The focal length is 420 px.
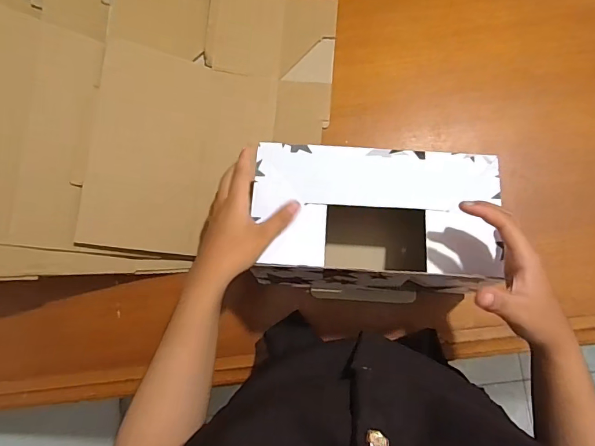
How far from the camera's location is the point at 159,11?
1.948ft

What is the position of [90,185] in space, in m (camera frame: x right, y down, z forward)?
(-0.252, -0.046, 0.523)

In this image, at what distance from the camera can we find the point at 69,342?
58.3cm

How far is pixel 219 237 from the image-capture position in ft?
1.375

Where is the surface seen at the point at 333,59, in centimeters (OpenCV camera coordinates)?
(5.4, -24.2, 61.9)

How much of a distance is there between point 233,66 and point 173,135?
0.137 m

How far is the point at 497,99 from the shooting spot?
590 millimetres

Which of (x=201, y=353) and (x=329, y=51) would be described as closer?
(x=201, y=353)

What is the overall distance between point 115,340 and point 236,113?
0.357m

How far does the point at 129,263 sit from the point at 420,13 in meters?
0.545

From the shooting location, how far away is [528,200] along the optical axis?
0.558 m

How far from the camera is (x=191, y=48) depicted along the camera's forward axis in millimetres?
603

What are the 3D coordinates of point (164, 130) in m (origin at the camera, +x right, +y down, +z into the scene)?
(-0.179, -0.125, 0.576)

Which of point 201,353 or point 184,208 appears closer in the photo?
point 201,353

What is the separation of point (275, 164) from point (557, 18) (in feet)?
1.607

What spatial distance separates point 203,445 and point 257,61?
1.693ft

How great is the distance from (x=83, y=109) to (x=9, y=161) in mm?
103

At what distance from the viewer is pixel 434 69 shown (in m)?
0.612

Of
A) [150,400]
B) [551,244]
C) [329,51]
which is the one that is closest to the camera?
[150,400]

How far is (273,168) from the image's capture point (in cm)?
48.7

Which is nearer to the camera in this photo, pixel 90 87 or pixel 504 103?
pixel 90 87

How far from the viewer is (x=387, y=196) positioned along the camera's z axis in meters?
0.474

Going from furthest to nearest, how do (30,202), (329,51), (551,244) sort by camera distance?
(329,51), (551,244), (30,202)
